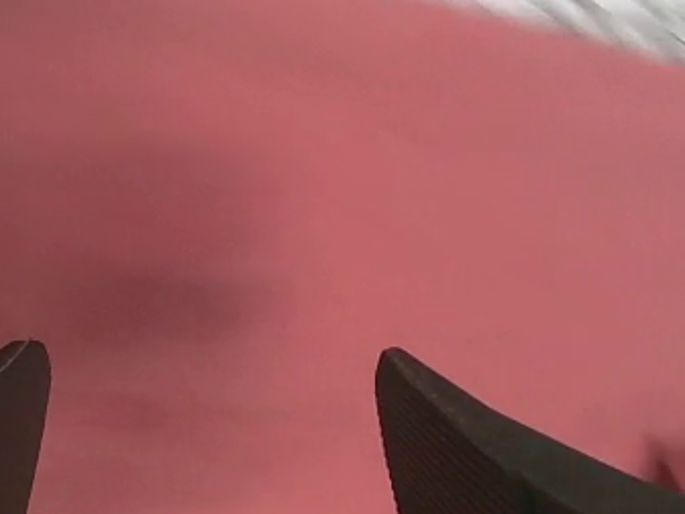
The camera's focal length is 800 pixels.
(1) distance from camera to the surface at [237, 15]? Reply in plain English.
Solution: In camera coordinates, the surface at [237, 15] has a depth of 17.0 centimetres.
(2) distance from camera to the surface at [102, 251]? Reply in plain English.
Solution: In camera coordinates, the surface at [102, 251] has a depth of 17.0 centimetres.
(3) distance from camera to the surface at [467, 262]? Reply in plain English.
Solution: In camera coordinates, the surface at [467, 262] has a depth of 21.4 centimetres.
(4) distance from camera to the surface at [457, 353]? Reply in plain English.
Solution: In camera coordinates, the surface at [457, 353] has a depth of 22.1 centimetres.
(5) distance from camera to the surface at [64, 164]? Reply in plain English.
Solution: In camera coordinates, the surface at [64, 164] has a depth of 16.2 centimetres.
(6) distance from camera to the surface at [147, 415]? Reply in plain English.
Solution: In camera coordinates, the surface at [147, 415] has a depth of 18.6 centimetres.
